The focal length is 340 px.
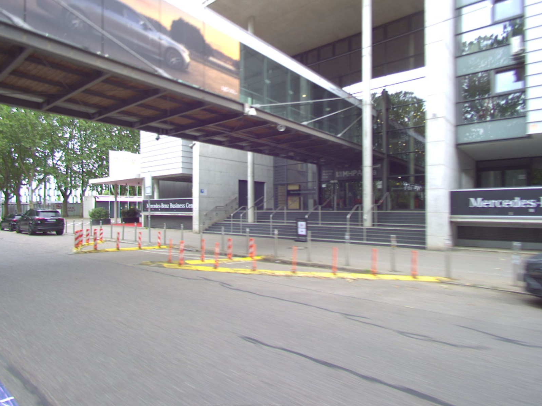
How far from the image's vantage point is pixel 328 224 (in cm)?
1902

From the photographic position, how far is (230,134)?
1502 cm

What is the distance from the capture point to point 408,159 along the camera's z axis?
2281 centimetres

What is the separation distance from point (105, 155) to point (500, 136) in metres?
50.9

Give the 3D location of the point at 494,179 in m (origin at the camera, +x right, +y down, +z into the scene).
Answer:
(12.31, -1.25, 19.62)

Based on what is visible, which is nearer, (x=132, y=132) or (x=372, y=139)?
(x=372, y=139)

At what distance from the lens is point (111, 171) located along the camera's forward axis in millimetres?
48281

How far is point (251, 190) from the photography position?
21566mm

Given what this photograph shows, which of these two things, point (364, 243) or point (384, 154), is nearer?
point (364, 243)

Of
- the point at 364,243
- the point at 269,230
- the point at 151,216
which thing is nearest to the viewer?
the point at 364,243

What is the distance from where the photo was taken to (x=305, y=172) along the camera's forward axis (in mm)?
32847

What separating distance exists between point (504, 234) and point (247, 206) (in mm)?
16318

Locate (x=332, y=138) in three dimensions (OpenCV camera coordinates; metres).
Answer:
(3.00, -3.08, 16.92)

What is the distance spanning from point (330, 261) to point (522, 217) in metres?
7.23

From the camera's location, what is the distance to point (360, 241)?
52.8 ft

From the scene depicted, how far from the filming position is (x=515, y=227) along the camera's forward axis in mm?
14365

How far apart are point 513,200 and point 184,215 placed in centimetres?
1905

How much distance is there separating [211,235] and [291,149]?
7441mm

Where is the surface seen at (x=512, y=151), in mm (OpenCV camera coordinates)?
(11474, -2397, 16984)

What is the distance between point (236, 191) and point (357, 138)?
9.37 m

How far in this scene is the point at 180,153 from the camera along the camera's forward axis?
2492cm

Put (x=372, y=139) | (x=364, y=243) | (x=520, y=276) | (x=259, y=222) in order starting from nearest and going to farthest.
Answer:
(x=520, y=276) < (x=364, y=243) < (x=372, y=139) < (x=259, y=222)

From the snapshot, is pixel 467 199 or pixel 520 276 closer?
pixel 520 276
